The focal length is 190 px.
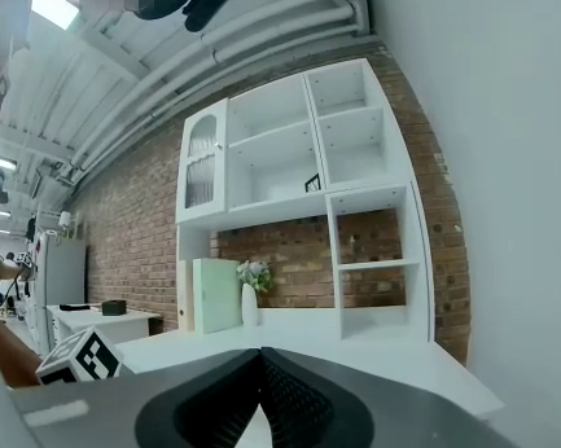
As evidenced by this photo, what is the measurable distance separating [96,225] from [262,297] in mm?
2420

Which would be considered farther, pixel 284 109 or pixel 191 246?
pixel 284 109

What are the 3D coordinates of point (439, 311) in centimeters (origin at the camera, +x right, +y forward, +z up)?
(72.8, 69.9, -36.0)

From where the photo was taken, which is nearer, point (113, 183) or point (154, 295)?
point (154, 295)

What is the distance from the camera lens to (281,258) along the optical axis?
998 mm

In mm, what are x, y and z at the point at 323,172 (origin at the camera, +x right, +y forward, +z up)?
(155, 714, 187)

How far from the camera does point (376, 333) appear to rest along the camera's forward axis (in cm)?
59.0

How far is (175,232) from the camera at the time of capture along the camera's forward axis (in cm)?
130.9

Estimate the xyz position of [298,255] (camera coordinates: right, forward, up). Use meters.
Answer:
(0.092, 0.974, -0.158)

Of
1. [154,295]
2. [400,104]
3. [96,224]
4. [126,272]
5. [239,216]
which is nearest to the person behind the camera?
[239,216]

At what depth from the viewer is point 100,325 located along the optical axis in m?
0.772

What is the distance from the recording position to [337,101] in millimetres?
1008

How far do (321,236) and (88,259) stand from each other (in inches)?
111.20

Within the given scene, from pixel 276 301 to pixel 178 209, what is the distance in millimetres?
681

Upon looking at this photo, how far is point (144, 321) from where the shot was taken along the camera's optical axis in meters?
1.047

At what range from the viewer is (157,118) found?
1715 millimetres

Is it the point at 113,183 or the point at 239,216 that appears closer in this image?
the point at 239,216

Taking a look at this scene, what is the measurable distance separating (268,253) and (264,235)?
0.103m

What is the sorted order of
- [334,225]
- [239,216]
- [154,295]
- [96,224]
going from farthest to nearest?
[96,224] > [154,295] > [239,216] > [334,225]

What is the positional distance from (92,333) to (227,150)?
878 millimetres

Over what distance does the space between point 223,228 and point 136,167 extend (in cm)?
148.9

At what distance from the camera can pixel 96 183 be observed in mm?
2147

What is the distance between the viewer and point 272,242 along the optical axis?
3.396 ft
